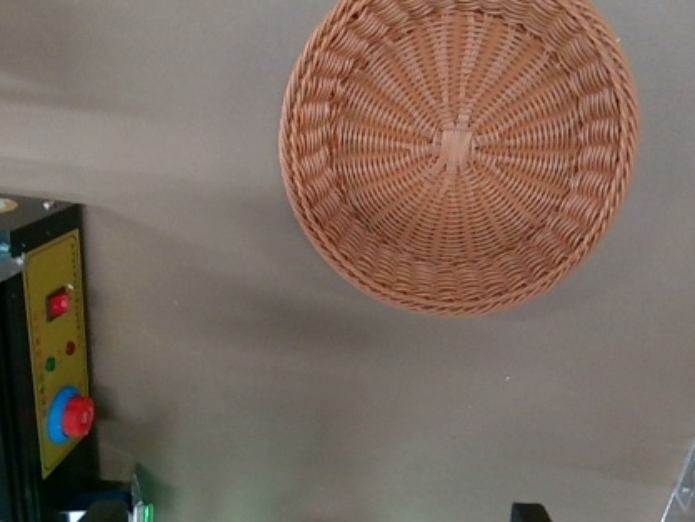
Q: From the camera, how far is the black-and-yellow machine at x=44, y=381 in cm? Digits only.
A: 60.8
Q: Please tell me the depth of point x=249, y=132 as seen from the camera. Use cm. Digits only.
A: 61.4
Q: ok so point x=654, y=506 and point x=477, y=49, which one is further away from the camera in this shot
A: point x=654, y=506
Q: Checking: how far is point x=390, y=266 from my camera right now in cm? Digits only.
A: 59.8
Q: What distance separates point x=559, y=499 from the camera in cm? Digits only.
A: 68.5
Q: How far away from the viewer does point x=382, y=224 sit in cm? Digits only.
A: 60.5
Q: Distance of the black-and-yellow machine at x=44, y=381 relative to point x=477, y=49 in cm? Digits only.
A: 49.3
Q: What distance separates point x=390, y=266 from point x=559, y=499 in cm? Digits only.
A: 33.3
